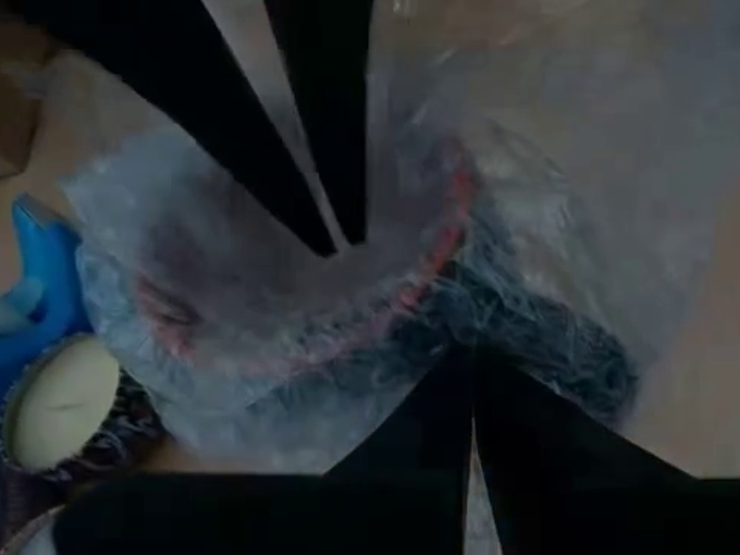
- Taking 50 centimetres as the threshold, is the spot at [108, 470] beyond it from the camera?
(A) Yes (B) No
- (B)
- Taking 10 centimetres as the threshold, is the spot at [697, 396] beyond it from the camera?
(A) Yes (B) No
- (A)
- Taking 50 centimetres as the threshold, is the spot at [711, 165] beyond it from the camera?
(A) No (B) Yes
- (A)
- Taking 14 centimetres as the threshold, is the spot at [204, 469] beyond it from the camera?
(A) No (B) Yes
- (B)
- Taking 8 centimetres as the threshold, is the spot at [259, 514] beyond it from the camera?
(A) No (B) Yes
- (A)
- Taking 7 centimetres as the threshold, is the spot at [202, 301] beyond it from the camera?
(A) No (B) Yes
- (B)
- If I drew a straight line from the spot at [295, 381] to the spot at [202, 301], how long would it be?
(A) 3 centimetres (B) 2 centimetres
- (A)
